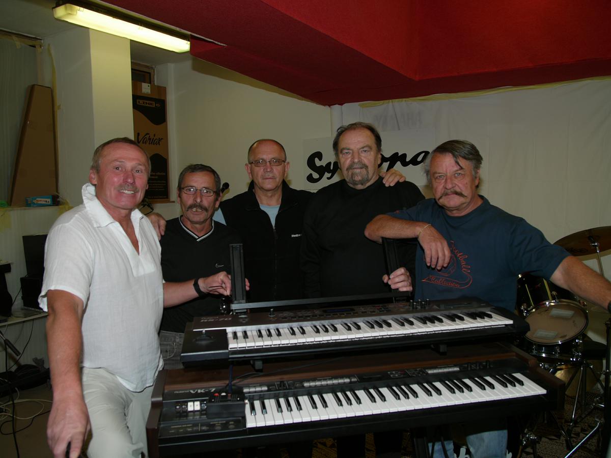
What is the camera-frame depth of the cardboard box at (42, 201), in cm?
373.1
